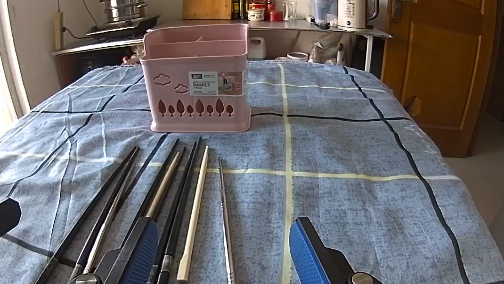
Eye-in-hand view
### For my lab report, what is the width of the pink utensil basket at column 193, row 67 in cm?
14.0 cm

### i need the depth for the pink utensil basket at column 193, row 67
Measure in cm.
36.9 cm

